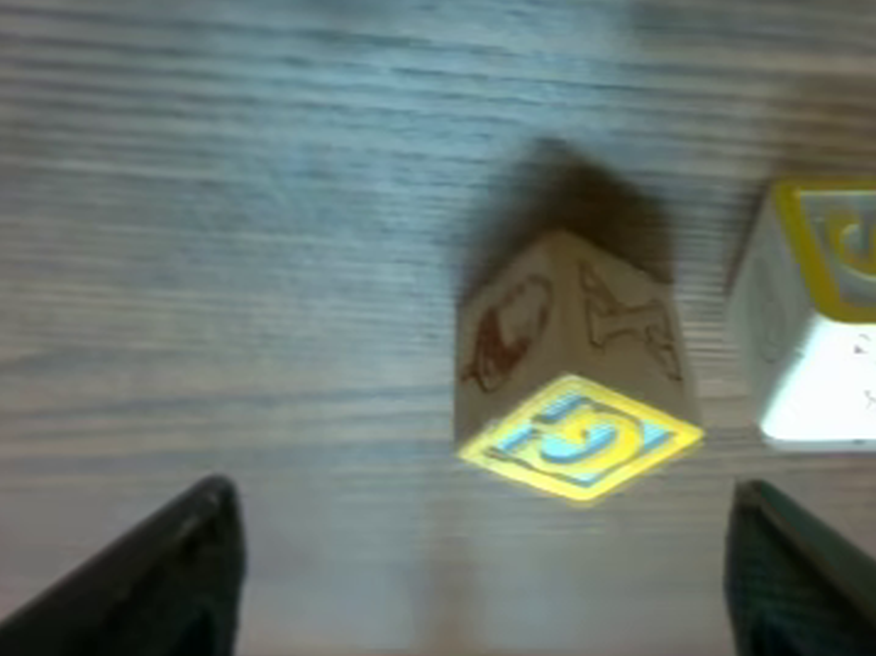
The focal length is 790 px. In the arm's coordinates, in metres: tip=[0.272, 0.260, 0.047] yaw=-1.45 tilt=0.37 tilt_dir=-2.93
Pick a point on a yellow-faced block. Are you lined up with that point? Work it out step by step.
Yellow-faced block: at (577, 413)
Where the gripper would land: (470, 212)
Error right in the picture ~ 0.016 m
Error up in the picture ~ -0.013 m
Picture right, in the arm's axes = (cos(yaw), sin(yaw)) = (cos(-1.45), sin(-1.45)) = (0.121, -0.993)
Picture up, in the arm's axes = (-sin(yaw), cos(yaw)) = (0.993, 0.121)
Move = error right * picture right + error up * picture up = 0.016 * (0.121, -0.993) + (-0.013) * (0.993, 0.121) = (-0.011, -0.017) m
New position = tip + move = (0.272, 0.260) + (-0.011, -0.017) = (0.261, 0.243) m
Distance to move = sqrt((-0.011)**2 + (-0.017)**2) = 0.02025 m
Lined up (within 0.02 m)? 0.02025 >= 0.02, so no
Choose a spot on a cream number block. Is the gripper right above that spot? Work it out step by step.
Cream number block: at (874, 320)
Where the gripper would land: (470, 212)
Error right in the picture ~ 0.055 m
Error up in the picture ~ 0.006 m (measured parallel to the ground, though from here the point appears below the landing spot)
Picture right, in the arm's axes = (cos(yaw), sin(yaw)) = (cos(-1.45), sin(-1.45)) = (0.121, -0.993)
Picture up, in the arm's axes = (-sin(yaw), cos(yaw)) = (0.993, 0.121)
Move = error right * picture right + error up * picture up = 0.055 * (0.121, -0.993) + 0.006 * (0.993, 0.121) = (0.013, -0.054) m
New position = tip + move = (0.272, 0.260) + (0.013, -0.054) = (0.285, 0.206) m
Distance to move = sqrt(0.013**2 + (-0.054)**2) = 0.056 m
Lined up (within 0.02 m)? 0.056 >= 0.02, so no
